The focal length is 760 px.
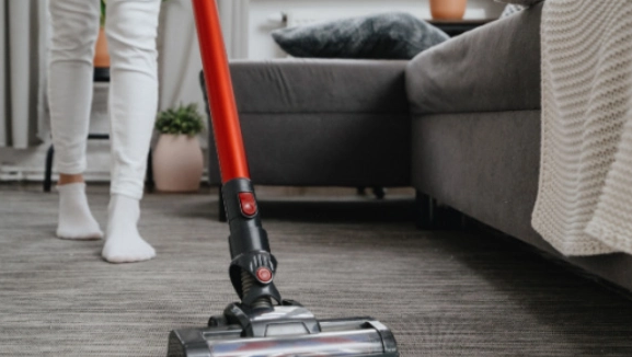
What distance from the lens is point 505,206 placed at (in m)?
1.07

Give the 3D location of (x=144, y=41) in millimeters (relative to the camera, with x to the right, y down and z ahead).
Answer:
(-287, -229, 1266)

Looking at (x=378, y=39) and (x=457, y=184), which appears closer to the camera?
(x=457, y=184)

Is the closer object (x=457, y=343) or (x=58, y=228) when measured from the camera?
(x=457, y=343)

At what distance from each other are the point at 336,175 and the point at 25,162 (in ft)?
6.04

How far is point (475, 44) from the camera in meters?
1.19

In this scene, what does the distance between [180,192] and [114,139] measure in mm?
1590

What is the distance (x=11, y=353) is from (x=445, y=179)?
914mm

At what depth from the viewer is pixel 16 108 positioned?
118 inches

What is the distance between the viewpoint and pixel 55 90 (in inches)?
57.1

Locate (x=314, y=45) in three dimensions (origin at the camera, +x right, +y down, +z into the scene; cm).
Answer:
(0, -35, 197)

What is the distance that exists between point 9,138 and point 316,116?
1700 mm

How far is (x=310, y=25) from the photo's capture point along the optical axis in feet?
6.55

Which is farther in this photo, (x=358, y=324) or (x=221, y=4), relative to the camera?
(x=221, y=4)

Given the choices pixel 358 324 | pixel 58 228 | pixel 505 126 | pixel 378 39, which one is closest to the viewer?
pixel 358 324

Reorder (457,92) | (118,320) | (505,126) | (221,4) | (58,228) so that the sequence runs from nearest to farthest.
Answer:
(118,320) < (505,126) < (457,92) < (58,228) < (221,4)

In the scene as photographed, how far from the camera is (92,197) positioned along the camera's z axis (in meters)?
2.51

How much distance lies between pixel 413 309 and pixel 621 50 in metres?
0.44

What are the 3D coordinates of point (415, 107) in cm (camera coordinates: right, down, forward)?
(23, -16, 176)

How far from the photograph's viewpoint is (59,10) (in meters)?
1.38

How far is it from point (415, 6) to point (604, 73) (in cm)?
262

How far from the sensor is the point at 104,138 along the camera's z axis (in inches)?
117

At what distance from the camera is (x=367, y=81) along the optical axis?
187 cm
